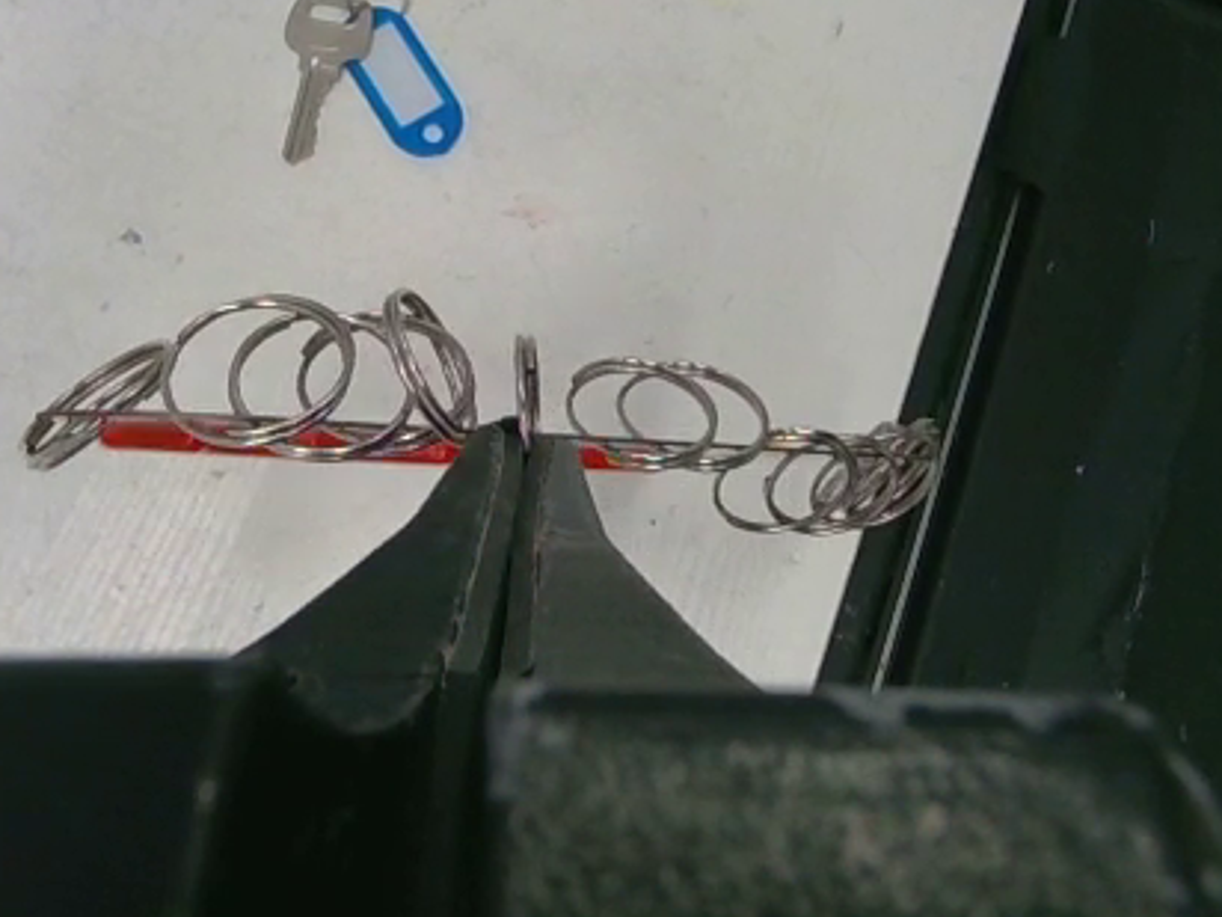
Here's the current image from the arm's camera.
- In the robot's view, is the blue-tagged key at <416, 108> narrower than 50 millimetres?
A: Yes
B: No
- A
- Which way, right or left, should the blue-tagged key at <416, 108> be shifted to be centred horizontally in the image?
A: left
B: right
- B
